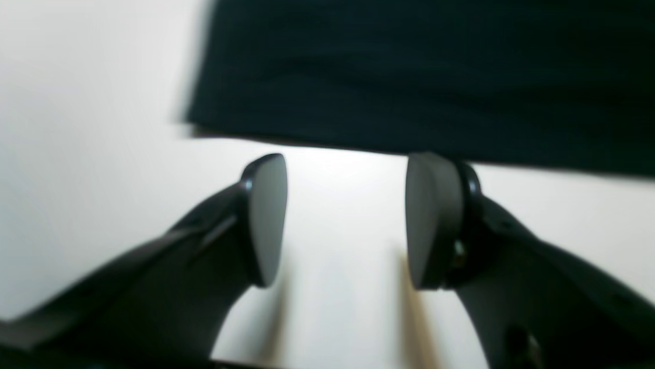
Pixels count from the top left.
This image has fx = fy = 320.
- I want to know how far the spot at (46, 244) is from the spot at (553, 98). Use metres. Round it. Just the number.
= 0.27
- Which one is more distant from the lens: the spot at (467, 368) or the spot at (46, 244)?
= spot at (46, 244)
- Check which of the spot at (375, 350) and the spot at (553, 98) is farther from the camera.
= spot at (553, 98)
- What's the distance to the spot at (24, 201) from the camera position? Use metres. Round it. Just the number.
= 0.17
- I'm wondering how far the spot at (467, 368) is from the spot at (375, 350). Use metres. Round it. Just the number.
= 0.04
- The spot at (55, 269) — depth? Use metres. Round it. Just the number.
= 0.16
- From where this photo was taken, how far away is the spot at (399, 55)? Use metres. Round it. Just the number.
= 0.18
